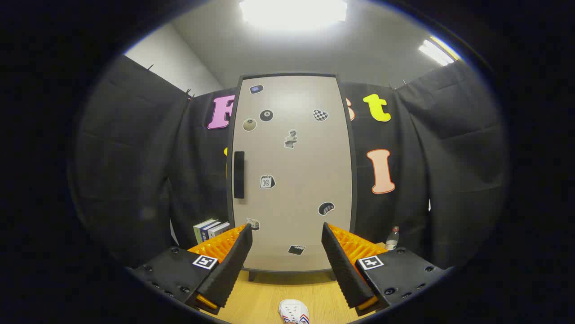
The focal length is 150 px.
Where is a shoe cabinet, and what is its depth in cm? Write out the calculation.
Pixel: (291, 180)
Edges: (230, 174), (352, 171)
Size in pixels = sqrt((352 - 230)**2 + (174 - 171)**2) = 122 px
True size ~ 34.8 cm
Depth = focal length * true size / size in pixels = 150 * 34.8 / 122 = 42.8 cm
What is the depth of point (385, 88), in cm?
78.7
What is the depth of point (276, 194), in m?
0.400
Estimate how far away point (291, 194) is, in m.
0.399
